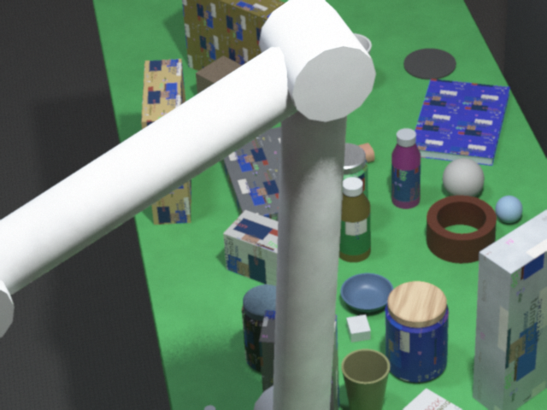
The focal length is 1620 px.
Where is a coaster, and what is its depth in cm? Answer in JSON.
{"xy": [429, 63], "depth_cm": 288.6}
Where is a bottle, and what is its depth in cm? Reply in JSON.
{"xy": [355, 223], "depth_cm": 244.2}
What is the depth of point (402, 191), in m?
2.563
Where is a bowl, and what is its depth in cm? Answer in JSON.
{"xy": [367, 291], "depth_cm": 243.6}
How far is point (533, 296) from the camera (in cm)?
212.3
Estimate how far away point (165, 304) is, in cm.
244.1
